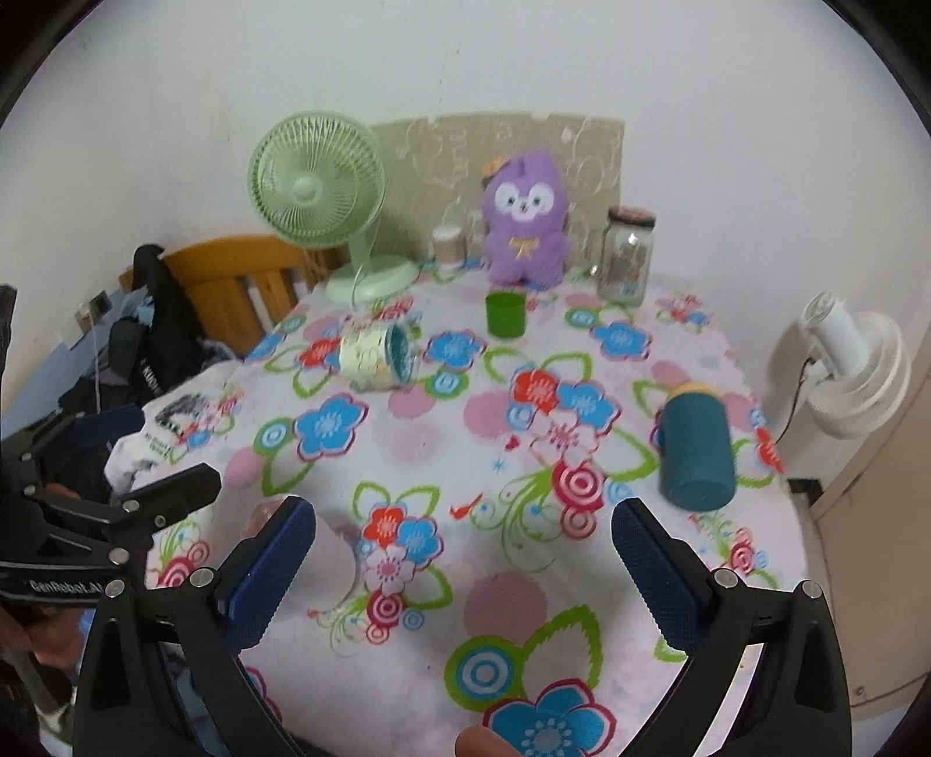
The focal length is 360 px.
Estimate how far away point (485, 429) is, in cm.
34.2
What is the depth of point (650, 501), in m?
0.265
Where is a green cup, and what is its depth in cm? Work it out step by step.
Position in the image: (505, 308)
Endpoints: (486, 314), (525, 314)
Size in pixels = 525 − 486 = 39 px
Actual size ≈ 4.8 cm
Depth = focal length × actual size ÷ size in pixels = 360 × 4.8 ÷ 39 = 44.3 cm
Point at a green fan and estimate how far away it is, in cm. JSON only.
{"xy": [318, 180], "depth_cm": 38.4}
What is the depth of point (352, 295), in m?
0.555
